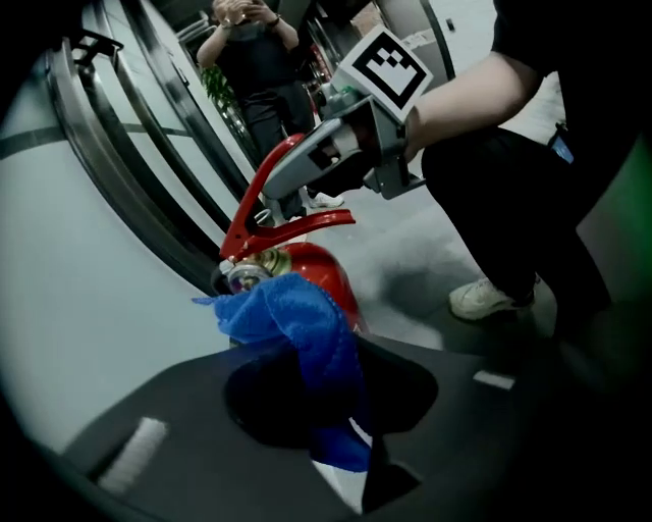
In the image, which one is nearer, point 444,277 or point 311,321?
point 311,321

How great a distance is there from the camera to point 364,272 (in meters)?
0.61

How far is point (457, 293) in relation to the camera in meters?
0.38

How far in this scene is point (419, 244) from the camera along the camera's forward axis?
596 mm

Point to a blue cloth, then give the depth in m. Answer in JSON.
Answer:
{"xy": [296, 320], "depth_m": 0.089}

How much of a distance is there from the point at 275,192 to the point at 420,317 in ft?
1.68

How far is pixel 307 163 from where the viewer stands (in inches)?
4.68

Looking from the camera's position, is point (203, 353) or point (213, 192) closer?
point (203, 353)

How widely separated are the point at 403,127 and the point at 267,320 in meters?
0.18

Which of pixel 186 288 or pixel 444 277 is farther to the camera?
pixel 444 277

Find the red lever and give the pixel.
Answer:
(252, 195)

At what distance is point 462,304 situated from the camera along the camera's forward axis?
1.133ft

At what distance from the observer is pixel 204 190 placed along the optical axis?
379 millimetres

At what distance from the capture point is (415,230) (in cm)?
65.0

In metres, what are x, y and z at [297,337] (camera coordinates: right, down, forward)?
(-0.017, 0.046, 0.083)

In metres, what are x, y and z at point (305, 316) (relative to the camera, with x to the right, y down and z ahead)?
(-0.013, 0.035, 0.090)

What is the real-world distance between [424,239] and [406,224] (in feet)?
0.41

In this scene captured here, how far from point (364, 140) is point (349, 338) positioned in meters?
0.15

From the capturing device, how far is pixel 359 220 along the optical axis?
84.2cm
